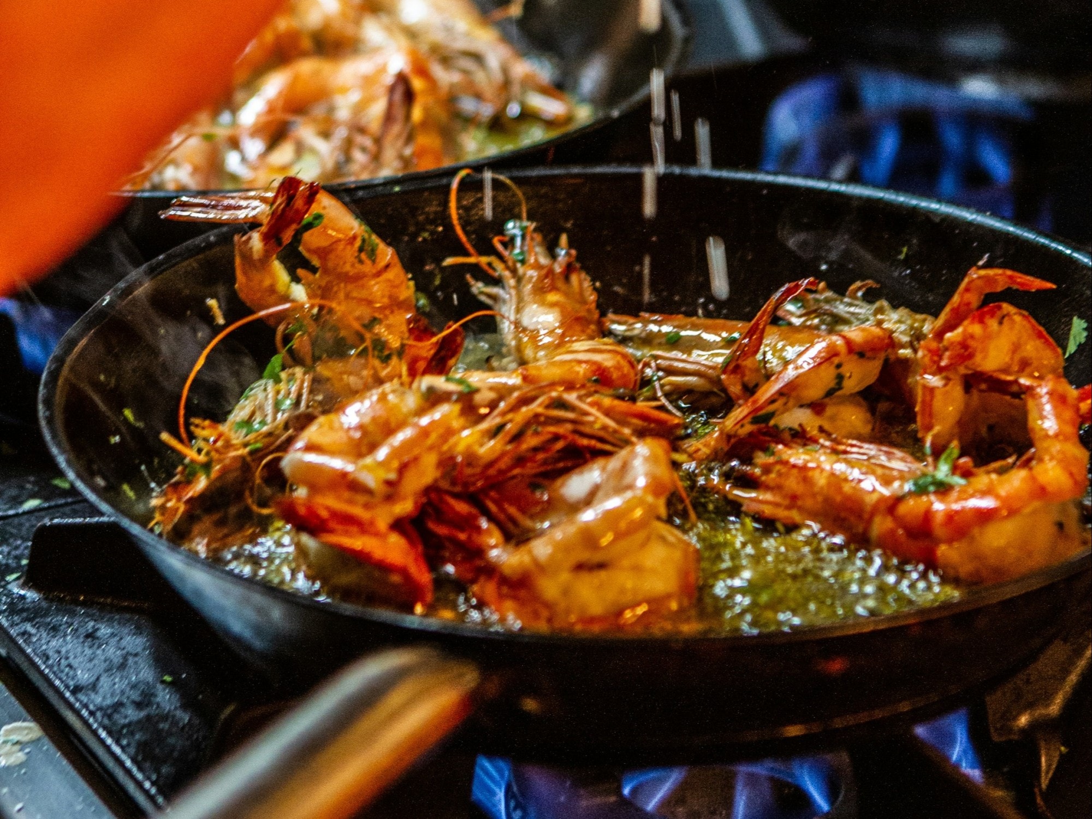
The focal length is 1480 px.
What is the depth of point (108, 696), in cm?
35.3
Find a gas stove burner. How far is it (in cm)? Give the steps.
Pixel: (901, 137)
Edges: (767, 113), (1014, 155)
Apparent size = √((1014 - 767)² + (155 - 113)²) = 251 px
Real size ≈ 10.7 cm
Depth = focal length · real size / apparent size = 1480 · 10.7 / 251 = 63.1 cm
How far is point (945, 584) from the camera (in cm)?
33.5
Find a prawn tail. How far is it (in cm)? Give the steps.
Pixel: (978, 293)
Edges: (929, 331), (1034, 276)
Apparent size = √((1034 - 929)² + (331 - 276)²) = 119 px
Real size ≈ 3.0 cm
Depth = focal length · real size / apparent size = 1480 · 3.0 / 119 = 37.3 cm
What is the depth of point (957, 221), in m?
0.429
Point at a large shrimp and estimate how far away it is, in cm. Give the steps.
Pixel: (441, 454)
Edges: (277, 507), (674, 418)
Apparent size = √((674 - 277)² + (507 - 418)²) = 407 px
Real size ≈ 9.4 cm
Depth = focal length · real size / apparent size = 1480 · 9.4 / 407 = 34.2 cm
